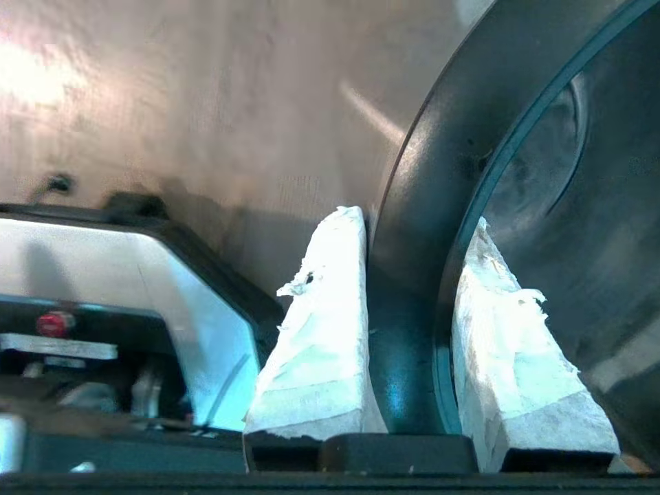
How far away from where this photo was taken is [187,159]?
742 mm

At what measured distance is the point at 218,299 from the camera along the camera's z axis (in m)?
0.531

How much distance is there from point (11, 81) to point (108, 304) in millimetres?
457

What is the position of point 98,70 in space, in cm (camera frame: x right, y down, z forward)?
(-36.1, -27.7, 72.4)

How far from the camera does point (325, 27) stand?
26.86 inches

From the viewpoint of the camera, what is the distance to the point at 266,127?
0.721 m

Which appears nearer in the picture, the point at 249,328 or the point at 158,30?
the point at 249,328

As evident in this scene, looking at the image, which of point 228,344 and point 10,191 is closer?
point 228,344

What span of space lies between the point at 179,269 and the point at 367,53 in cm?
43.0

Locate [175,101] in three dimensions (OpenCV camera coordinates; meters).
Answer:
(-0.243, -0.231, 0.724)

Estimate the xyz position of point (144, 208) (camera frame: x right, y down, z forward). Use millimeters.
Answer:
(-269, -57, 671)

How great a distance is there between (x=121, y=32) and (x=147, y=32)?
0.133ft

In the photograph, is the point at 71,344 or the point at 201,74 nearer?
the point at 71,344

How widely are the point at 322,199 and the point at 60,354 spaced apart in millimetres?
417

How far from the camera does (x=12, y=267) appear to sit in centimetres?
53.3

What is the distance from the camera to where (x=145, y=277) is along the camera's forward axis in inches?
20.57

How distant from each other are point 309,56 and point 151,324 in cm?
45.3

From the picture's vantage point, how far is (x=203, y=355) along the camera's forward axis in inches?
21.36

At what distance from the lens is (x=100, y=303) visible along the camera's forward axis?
1.757ft

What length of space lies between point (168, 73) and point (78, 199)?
25.7 centimetres

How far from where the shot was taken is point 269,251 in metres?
0.765
